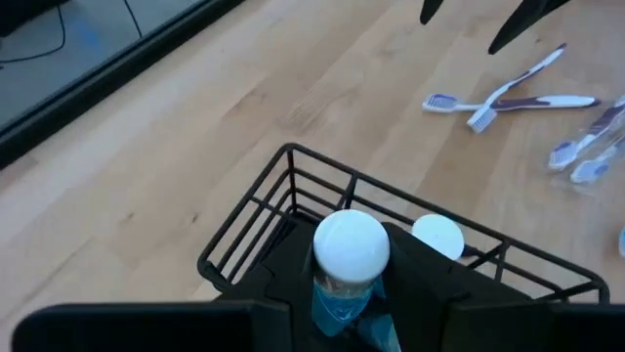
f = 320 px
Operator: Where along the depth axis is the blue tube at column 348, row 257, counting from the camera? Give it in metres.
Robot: 0.090 m
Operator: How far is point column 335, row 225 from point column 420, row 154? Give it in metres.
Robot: 0.206 m
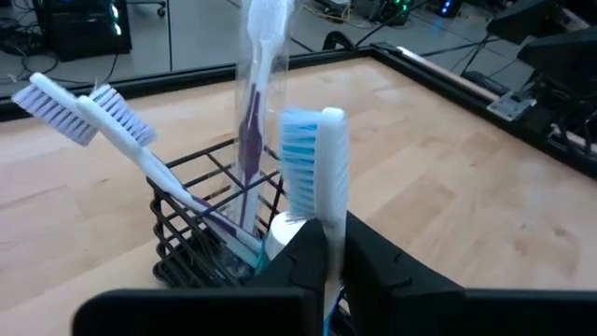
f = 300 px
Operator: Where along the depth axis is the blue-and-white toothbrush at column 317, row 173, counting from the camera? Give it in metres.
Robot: 0.086 m
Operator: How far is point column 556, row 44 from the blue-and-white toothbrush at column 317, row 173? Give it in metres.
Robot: 0.225 m
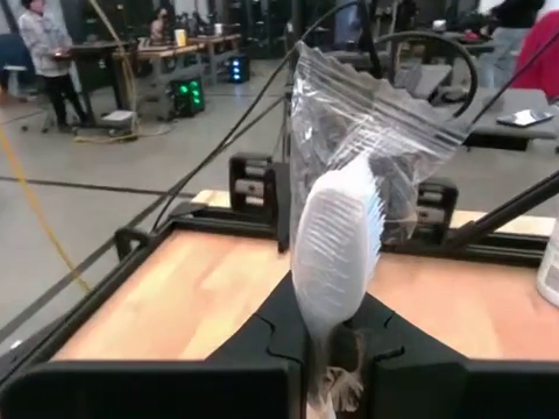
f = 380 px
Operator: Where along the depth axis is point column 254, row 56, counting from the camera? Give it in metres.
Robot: 5.908 m
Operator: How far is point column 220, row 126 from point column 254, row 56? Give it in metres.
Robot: 2.035 m
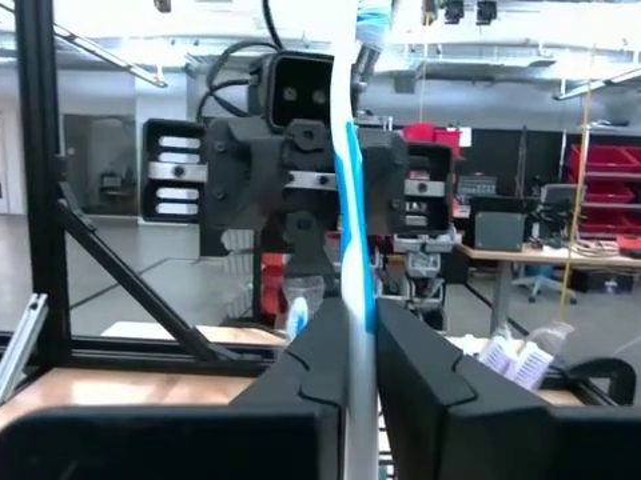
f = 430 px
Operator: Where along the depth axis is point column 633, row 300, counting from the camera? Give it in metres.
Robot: 3.986 m
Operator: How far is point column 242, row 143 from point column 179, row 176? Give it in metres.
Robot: 0.041 m
